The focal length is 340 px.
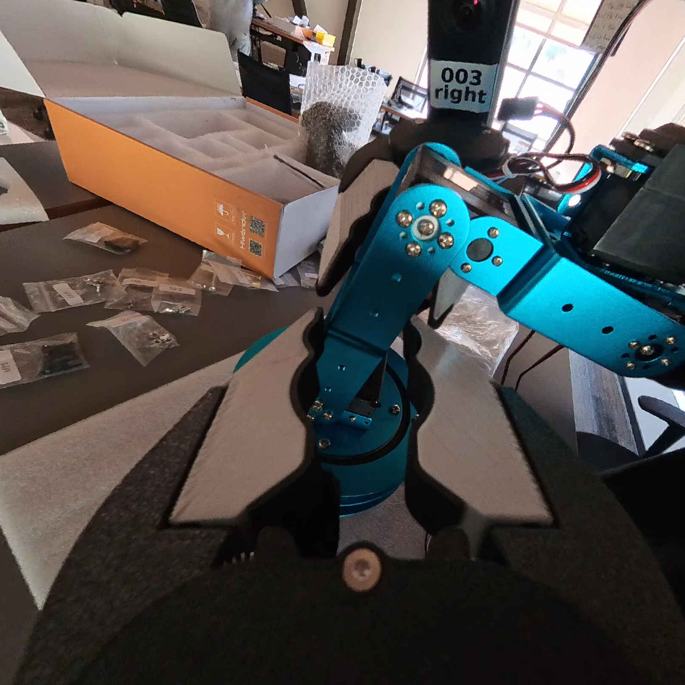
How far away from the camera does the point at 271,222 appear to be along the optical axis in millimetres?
348

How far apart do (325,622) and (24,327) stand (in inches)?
13.10

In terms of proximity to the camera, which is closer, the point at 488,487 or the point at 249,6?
the point at 488,487

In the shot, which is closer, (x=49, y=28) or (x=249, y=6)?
(x=49, y=28)

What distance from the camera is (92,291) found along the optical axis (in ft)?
1.051

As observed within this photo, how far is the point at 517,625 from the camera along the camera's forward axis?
4.4 centimetres

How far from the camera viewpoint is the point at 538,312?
4.23 inches

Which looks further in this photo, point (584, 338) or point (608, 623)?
point (584, 338)

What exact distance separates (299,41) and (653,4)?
13.793ft

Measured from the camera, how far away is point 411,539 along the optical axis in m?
0.220

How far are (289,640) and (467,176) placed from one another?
12.6 centimetres

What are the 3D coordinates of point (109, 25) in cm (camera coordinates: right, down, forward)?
(-41.5, -57.2, 66.1)

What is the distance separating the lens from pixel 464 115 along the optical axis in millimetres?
219

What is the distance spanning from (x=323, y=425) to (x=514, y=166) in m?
0.175

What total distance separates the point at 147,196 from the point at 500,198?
0.407m

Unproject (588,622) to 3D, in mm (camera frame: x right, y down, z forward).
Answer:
(33, 38, 43)

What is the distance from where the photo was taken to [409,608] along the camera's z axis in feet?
0.152

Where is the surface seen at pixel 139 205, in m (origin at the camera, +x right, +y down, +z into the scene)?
(-0.229, -0.155, 0.413)

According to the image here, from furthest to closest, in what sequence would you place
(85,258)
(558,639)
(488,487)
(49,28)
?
1. (49,28)
2. (85,258)
3. (488,487)
4. (558,639)

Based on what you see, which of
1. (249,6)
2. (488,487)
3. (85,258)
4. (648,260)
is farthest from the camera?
(249,6)

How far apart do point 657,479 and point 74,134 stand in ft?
2.164

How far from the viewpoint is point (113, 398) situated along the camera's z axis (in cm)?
25.1

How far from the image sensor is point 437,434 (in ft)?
0.254
